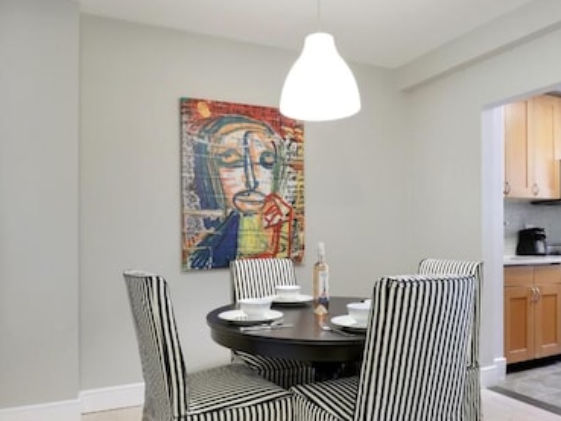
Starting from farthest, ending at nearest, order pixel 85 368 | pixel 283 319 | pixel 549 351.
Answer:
pixel 549 351 > pixel 85 368 > pixel 283 319

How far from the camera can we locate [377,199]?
13.4ft

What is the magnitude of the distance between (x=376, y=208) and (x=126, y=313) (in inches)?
83.5

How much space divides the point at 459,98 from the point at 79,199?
9.17 feet

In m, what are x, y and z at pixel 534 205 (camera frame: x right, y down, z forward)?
(2.52, -0.05, 4.86)

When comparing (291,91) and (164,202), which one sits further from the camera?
(164,202)

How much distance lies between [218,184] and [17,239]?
1280mm

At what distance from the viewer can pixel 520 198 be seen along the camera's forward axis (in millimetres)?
4386

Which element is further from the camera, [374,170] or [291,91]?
[374,170]

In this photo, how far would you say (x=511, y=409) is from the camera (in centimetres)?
300

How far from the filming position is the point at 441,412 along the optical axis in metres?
1.66

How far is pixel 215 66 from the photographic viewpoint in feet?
11.5

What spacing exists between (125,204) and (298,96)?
149 centimetres

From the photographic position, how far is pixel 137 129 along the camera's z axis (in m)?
3.24

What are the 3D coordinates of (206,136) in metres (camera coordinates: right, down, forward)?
(-0.52, -0.52, 3.41)

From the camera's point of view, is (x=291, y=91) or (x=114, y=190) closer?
(x=291, y=91)

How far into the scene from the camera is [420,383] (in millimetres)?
1581

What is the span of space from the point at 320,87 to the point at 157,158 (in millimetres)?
1439

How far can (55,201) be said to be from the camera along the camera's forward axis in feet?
9.47

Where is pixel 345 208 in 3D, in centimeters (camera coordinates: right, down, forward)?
(53, -1, 396)

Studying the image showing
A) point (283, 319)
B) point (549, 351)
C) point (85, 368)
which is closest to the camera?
point (283, 319)

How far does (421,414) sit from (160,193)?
2.24 meters

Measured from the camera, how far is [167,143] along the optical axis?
3.32 metres
